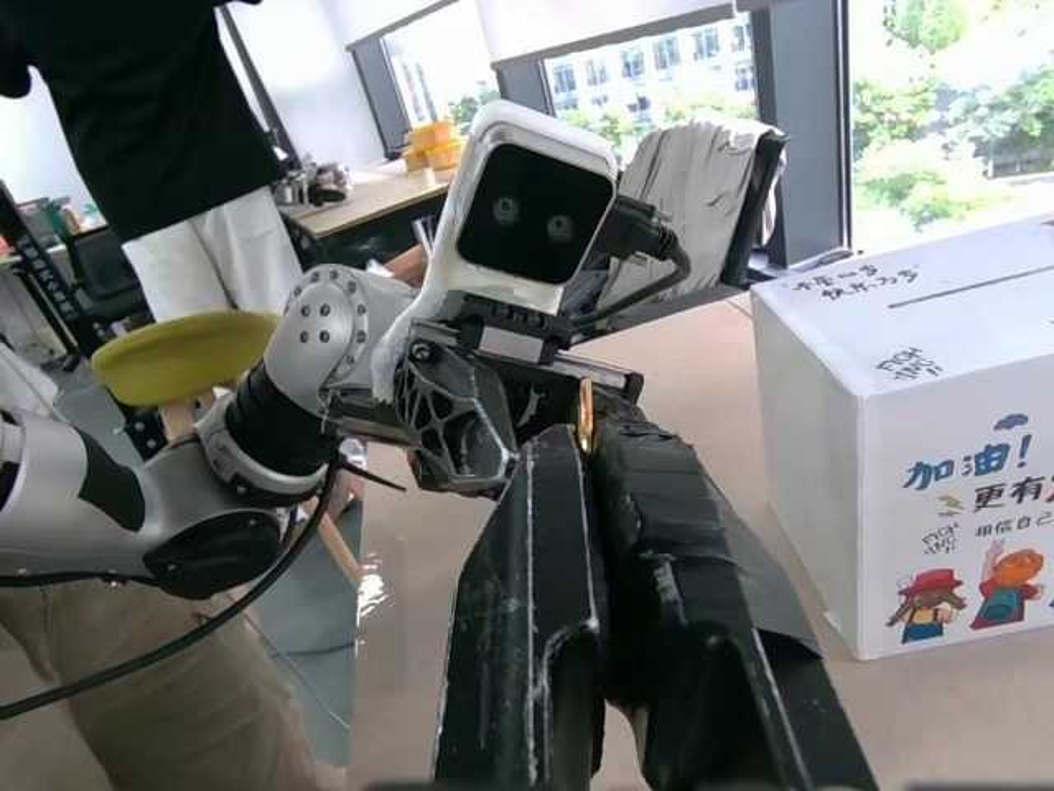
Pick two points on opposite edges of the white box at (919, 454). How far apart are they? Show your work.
True size ≈ 20.7 cm
Opposite edges: (901, 249), (936, 644)
Size in pixels = √((936 − 901)² + (644 − 249)²) = 397 px
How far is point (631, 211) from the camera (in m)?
0.22
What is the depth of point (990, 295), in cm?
29.8
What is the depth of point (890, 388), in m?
0.27
